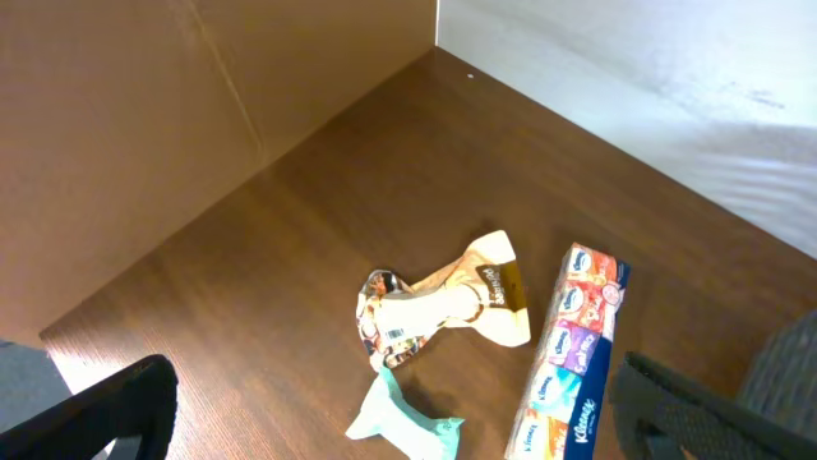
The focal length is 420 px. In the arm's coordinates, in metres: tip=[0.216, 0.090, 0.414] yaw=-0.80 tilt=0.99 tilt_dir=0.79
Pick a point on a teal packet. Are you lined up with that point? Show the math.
Teal packet: pixel (424, 436)
Spot straight below the gripper: (415, 456)
Error right in the image ~ 0.010 m
Error up in the image ~ 0.017 m
Image right, in the arm's axes = (cos(yaw), sin(yaw)) = (cos(-0.80), sin(-0.80)) = (0.697, -0.717)
Image up, in the arm's axes = (-sin(yaw), cos(yaw)) = (0.717, 0.697)
Move = error right * image right + error up * image up = 0.010 * (0.697, -0.717) + 0.017 * (0.717, 0.697) = (0.019, 0.005) m
New position = tip + move = (0.216, 0.090) + (0.019, 0.005) = (0.235, 0.095) m
Distance to move = sqrt(0.019**2 + 0.005**2) = 0.01965 m
Lined up (within 0.02 m)? 0.01965 < 0.02, so yes
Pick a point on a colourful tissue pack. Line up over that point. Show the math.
Colourful tissue pack: pixel (559, 408)
Spot straight below the gripper: (415, 456)
Error right in the image ~ 0.152 m
Error up in the image ~ 0.043 m
Image right, in the arm's axes = (cos(yaw), sin(yaw)) = (cos(-0.80), sin(-0.80)) = (0.697, -0.717)
Image up, in the arm's axes = (-sin(yaw), cos(yaw)) = (0.717, 0.697)
Move = error right * image right + error up * image up = 0.152 * (0.697, -0.717) + 0.043 * (0.717, 0.697) = (0.137, -0.079) m
New position = tip + move = (0.216, 0.090) + (0.137, -0.079) = (0.353, 0.011) m
Distance to move = sqrt(0.137**2 + (-0.079)**2) = 0.158 m
Lined up before the move (within 0.02 m)? 0.158 >= 0.02, so no
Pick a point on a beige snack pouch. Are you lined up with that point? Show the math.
Beige snack pouch: pixel (469, 295)
Spot straight below the gripper: (415, 456)
Error right in the image ~ 0.067 m
Error up in the image ~ 0.176 m
Image right, in the arm's axes = (cos(yaw), sin(yaw)) = (cos(-0.80), sin(-0.80)) = (0.697, -0.717)
Image up, in the arm's axes = (-sin(yaw), cos(yaw)) = (0.717, 0.697)
Move = error right * image right + error up * image up = 0.067 * (0.697, -0.717) + 0.176 * (0.717, 0.697) = (0.173, 0.075) m
New position = tip + move = (0.216, 0.090) + (0.173, 0.075) = (0.389, 0.165) m
Distance to move = sqrt(0.173**2 + 0.075**2) = 0.189 m
Lined up (within 0.02 m)? 0.189 >= 0.02, so no
